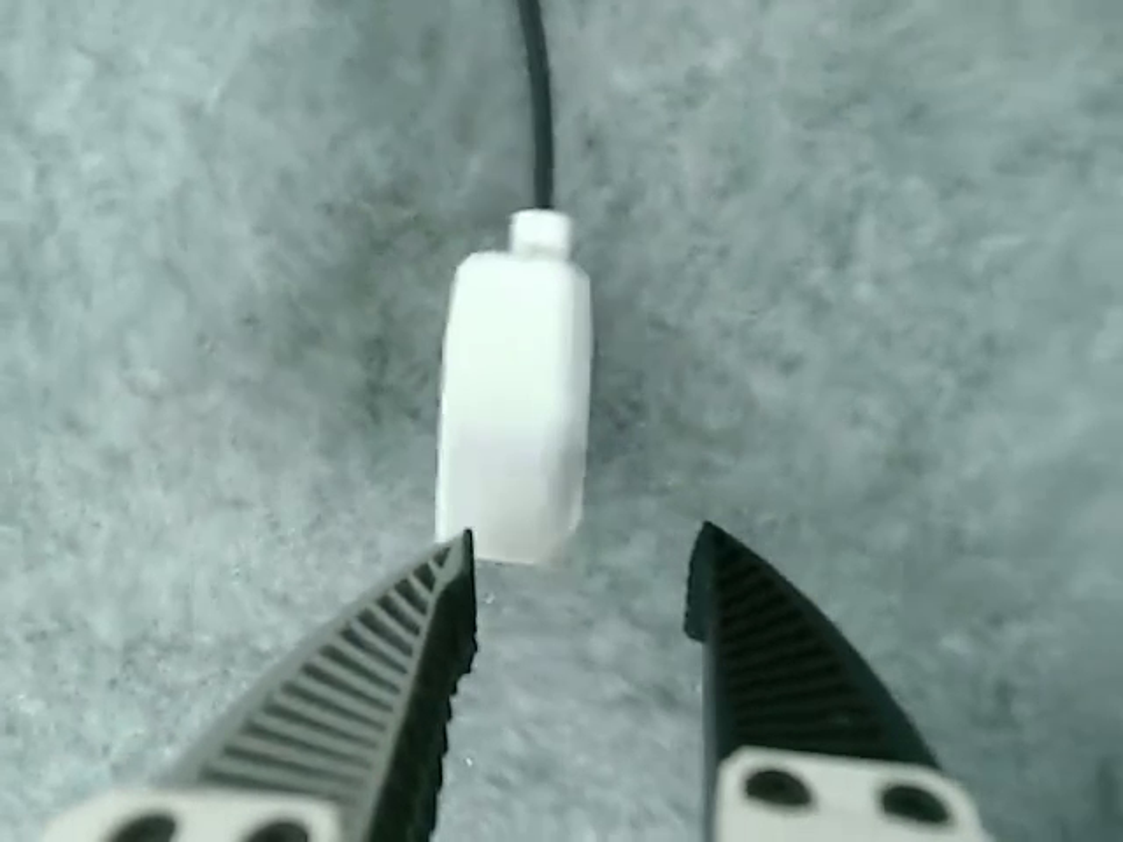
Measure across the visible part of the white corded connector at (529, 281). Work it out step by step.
Physical size ~ 2.5 cm
Edge pixels: (455, 277), (590, 285)
Apparent size = sqrt((590 - 455)**2 + (285 - 277)**2) = 135 px
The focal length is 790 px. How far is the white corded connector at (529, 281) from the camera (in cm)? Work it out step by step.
Distance = focal length * physical size / apparent size = 790 * 2.5 / 135 = 14.6 cm
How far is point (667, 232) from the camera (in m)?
0.14
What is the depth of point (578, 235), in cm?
14.6
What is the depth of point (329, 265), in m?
0.16
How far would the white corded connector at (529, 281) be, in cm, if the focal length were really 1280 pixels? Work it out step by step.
Distance = focal length * physical size / apparent size = 1280 * 2.5 / 135 = 23.7 cm
